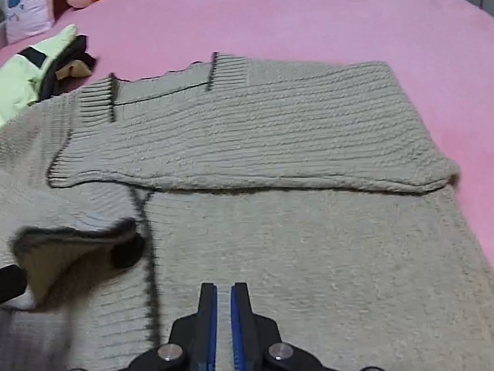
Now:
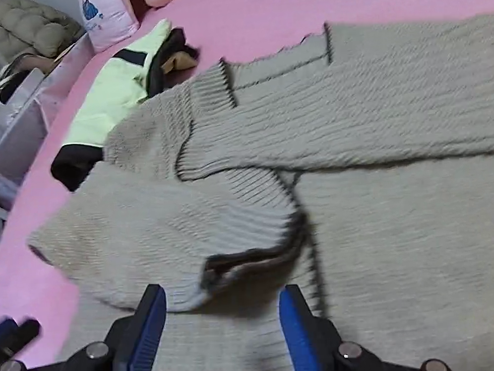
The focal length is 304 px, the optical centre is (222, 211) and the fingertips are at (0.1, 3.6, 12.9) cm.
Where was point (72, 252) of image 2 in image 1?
out of view
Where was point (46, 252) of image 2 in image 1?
out of view
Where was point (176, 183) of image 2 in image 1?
[47, 188]
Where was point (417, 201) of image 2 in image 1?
[258, 227]
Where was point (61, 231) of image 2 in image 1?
out of view
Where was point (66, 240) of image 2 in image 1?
out of view
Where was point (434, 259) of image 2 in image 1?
[266, 280]
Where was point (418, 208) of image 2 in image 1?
[258, 233]
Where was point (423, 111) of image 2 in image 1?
[282, 145]
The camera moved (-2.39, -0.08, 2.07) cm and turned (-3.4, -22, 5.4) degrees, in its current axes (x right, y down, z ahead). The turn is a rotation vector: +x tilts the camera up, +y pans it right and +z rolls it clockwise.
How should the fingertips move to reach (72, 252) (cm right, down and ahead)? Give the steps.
Match in image 1: out of view, so can't triangulate
Depth ≈ 30.6 cm
Right of the camera ≈ -16.7 cm
Down from the camera ≈ 4.6 cm
From the fingertips = (right, down, depth) − fingertips = (-16.7, 4.6, 30.6) − (0.1, 3.6, 12.9) = (-16.8, 1.0, 17.7) cm
Would the fingertips close on that exact spot? no
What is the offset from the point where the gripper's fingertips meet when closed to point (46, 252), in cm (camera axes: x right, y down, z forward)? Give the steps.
Match in image 1: out of view, so can't triangulate
Depth ≈ 29.2 cm
Right of the camera ≈ -19.4 cm
Down from the camera ≈ 4.5 cm
From the fingertips = (right, down, depth) − fingertips = (-19.4, 4.5, 29.2) − (0.1, 3.6, 12.9) = (-19.5, 0.9, 16.3) cm
Would the fingertips close on that exact spot? no
